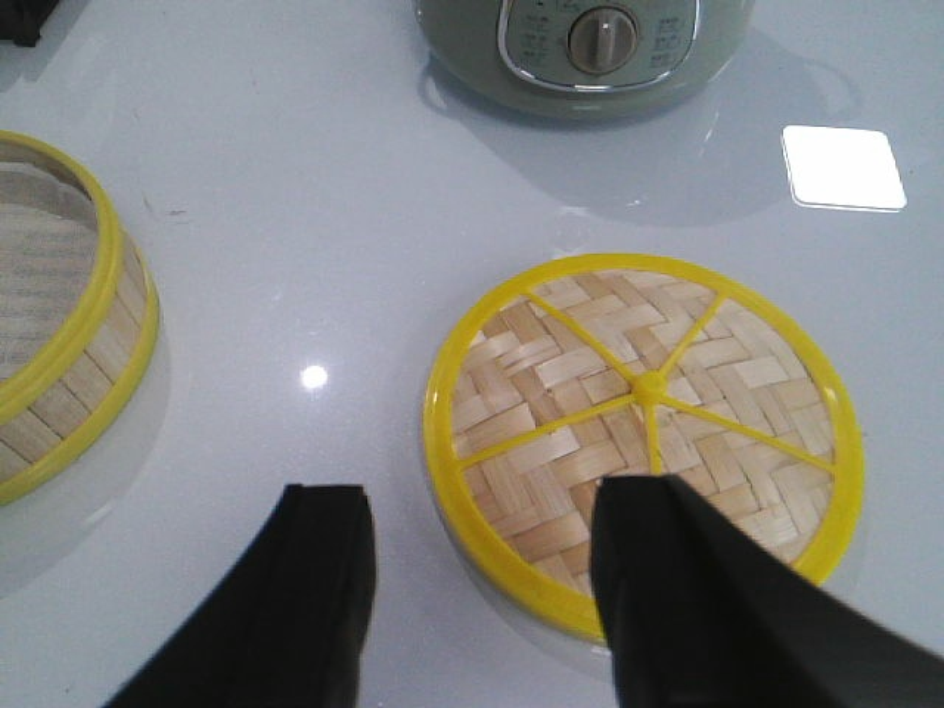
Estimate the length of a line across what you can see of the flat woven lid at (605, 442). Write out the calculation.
Actual size ≈ 22.2 cm
Edge pixels: (432, 485), (843, 384)
Apparent size = √((843 - 432)² + (485 - 384)²) = 423 px
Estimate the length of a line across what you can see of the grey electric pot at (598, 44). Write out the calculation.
Actual size ≈ 19.6 cm
Edge pixels: (441, 59), (729, 59)
Apparent size = 729 - 441 = 288 px
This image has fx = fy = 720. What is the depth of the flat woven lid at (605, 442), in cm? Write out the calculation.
Distance from the camera = focal length · actual size / apparent size = 720 · 22.2 / 423 = 37.8 cm
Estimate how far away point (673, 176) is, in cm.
49.6
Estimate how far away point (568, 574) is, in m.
0.33
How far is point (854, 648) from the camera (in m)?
0.07
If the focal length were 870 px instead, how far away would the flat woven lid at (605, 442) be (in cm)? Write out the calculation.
Distance from the camera = focal length · actual size / apparent size = 870 · 22.2 / 423 = 45.7 cm
